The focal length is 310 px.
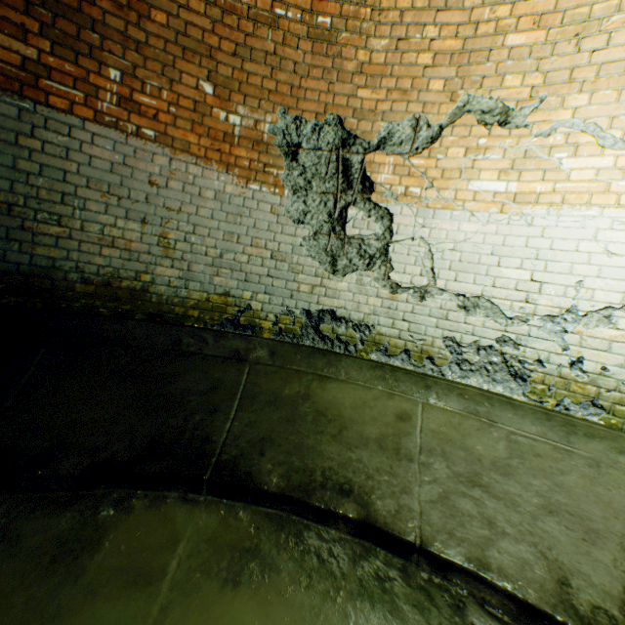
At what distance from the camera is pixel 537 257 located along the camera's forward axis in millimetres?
2635

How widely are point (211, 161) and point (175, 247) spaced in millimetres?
912

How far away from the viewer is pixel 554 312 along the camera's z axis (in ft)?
8.45

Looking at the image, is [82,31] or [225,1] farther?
[225,1]

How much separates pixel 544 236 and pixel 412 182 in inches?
48.3

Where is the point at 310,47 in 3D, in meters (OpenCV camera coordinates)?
(-0.02, -2.45, 2.89)

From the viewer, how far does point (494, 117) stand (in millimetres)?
2719

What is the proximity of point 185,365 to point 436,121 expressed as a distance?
3257mm

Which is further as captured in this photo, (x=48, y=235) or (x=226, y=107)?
(x=226, y=107)

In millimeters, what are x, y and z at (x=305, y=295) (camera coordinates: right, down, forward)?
(-77, -180, 3291)

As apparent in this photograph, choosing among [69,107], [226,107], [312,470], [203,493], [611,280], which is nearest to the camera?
[203,493]

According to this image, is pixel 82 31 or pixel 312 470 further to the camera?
pixel 82 31

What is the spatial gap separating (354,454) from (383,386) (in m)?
0.92

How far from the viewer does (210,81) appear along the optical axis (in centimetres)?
290

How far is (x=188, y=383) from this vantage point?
2758 millimetres

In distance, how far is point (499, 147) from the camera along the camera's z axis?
8.96ft

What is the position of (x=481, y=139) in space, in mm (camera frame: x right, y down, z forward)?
(1506, -1541, 2777)

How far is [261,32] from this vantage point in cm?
283

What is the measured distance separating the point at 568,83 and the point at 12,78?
4.30 meters

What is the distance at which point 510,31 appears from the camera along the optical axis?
2.51 meters

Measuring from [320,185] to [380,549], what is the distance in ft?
9.81

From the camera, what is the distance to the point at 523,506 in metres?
2.02

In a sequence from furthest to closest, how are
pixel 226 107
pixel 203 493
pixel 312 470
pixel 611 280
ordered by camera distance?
1. pixel 226 107
2. pixel 611 280
3. pixel 312 470
4. pixel 203 493
